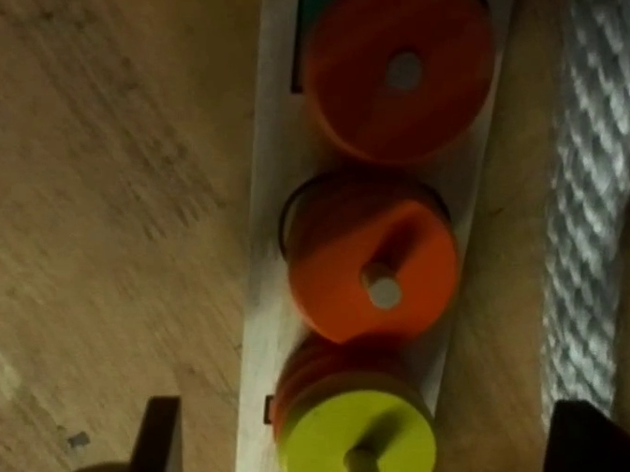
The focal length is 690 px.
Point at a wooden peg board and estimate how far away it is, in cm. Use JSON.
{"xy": [292, 155], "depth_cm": 15.8}
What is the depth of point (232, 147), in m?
0.168
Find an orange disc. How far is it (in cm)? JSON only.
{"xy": [400, 43], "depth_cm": 12.9}
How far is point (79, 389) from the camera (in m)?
0.193
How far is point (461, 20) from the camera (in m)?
0.128
